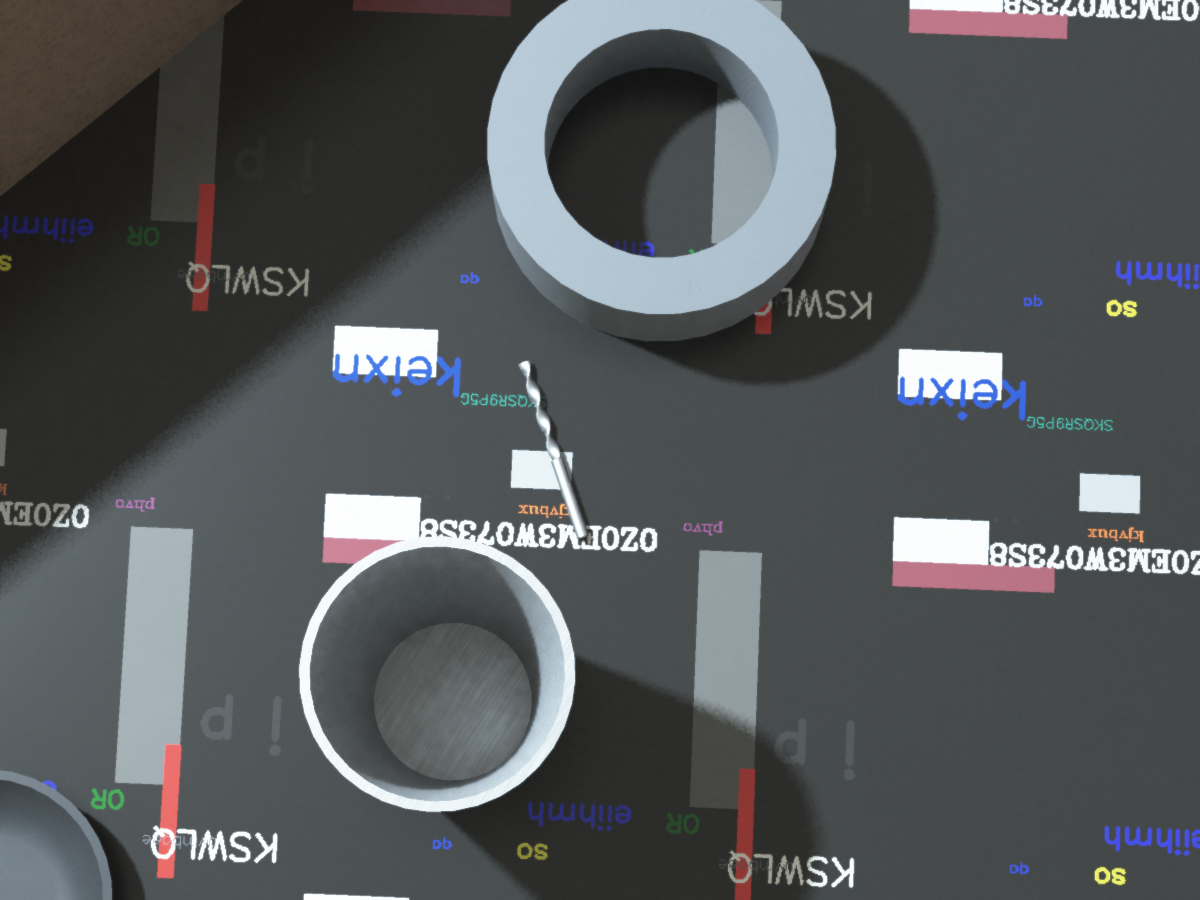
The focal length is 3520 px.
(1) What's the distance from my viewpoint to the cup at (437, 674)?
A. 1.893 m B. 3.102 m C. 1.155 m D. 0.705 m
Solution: C
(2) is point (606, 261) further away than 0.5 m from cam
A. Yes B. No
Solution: A
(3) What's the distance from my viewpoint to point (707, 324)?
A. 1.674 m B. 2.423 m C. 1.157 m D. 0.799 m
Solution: C
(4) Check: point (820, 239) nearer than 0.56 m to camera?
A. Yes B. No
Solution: B
